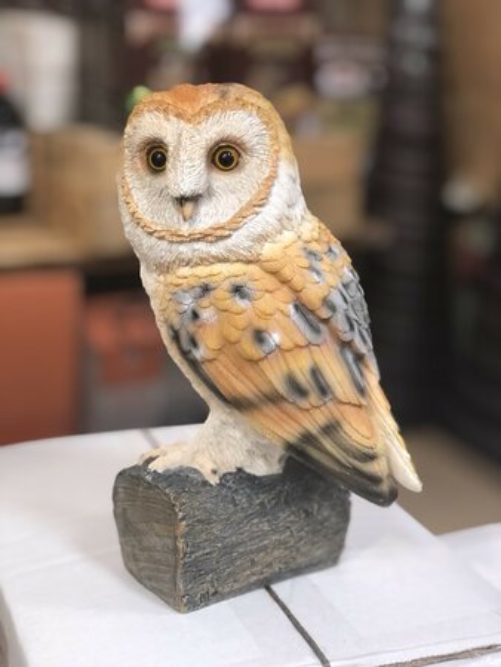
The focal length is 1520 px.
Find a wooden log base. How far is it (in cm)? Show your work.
Position in the image: (226, 531)
Endpoints: (119, 537), (347, 522)
Apparent size = √((347 - 119)² + (537 - 522)²) = 228 px
Real size ≈ 13.2 cm
Depth = focal length · real size / apparent size = 1520 · 13.2 / 228 = 88.0 cm
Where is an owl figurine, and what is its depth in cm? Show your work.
Position in the image: (252, 295)
Endpoints: (169, 91), (377, 503)
Apparent size = √((377 - 169)² + (503 - 91)²) = 462 px
Real size ≈ 25.2 cm
Depth = focal length · real size / apparent size = 1520 · 25.2 / 462 = 82.9 cm
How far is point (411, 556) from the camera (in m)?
0.926
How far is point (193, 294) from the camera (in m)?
0.826
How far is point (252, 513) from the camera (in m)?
0.879
